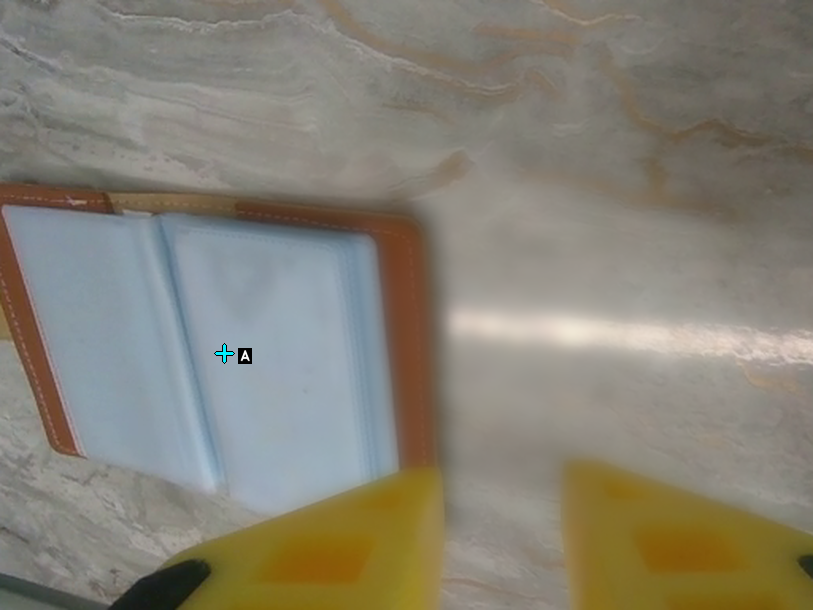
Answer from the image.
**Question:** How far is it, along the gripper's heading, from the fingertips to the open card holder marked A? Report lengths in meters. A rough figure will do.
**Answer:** 0.08

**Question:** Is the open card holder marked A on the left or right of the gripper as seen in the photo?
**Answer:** left

